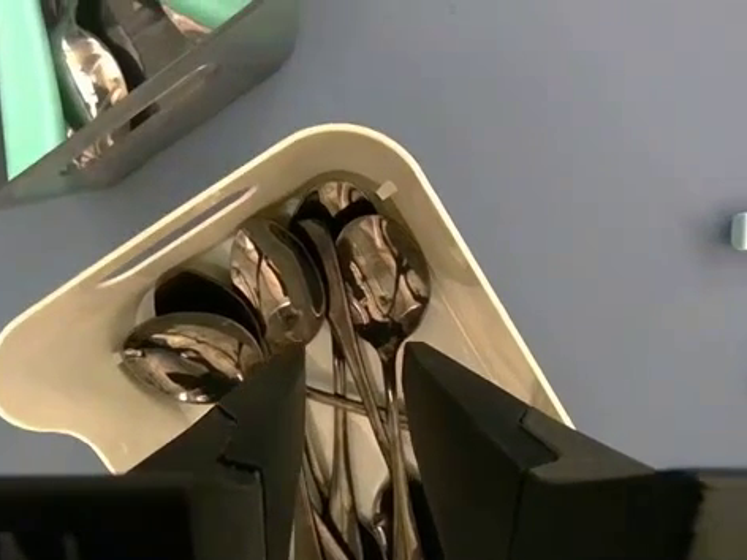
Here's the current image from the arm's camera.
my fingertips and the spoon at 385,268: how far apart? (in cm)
7.8 centimeters
